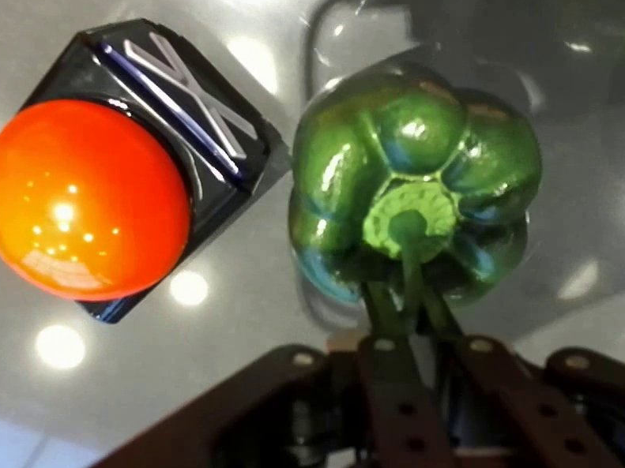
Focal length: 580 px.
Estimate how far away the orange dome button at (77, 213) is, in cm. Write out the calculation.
Real span ≈ 8.1 cm
Edges: (32, 283), (136, 123)
Apparent span = √((136 − 32)² + (283 − 123)²) = 191 px
Distance from the camera = focal length × real span / apparent span = 580 × 8.1 / 191 = 24.6 cm
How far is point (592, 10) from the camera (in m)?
0.273
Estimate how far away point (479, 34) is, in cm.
28.3
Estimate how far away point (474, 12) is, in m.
0.279
